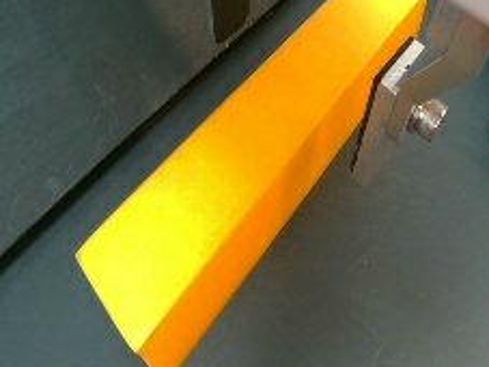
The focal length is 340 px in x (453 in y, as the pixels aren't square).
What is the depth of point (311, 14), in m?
0.237
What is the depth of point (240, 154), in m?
0.134
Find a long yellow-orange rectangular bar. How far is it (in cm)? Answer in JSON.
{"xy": [164, 266], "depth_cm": 11.3}
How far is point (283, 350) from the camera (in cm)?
13.4
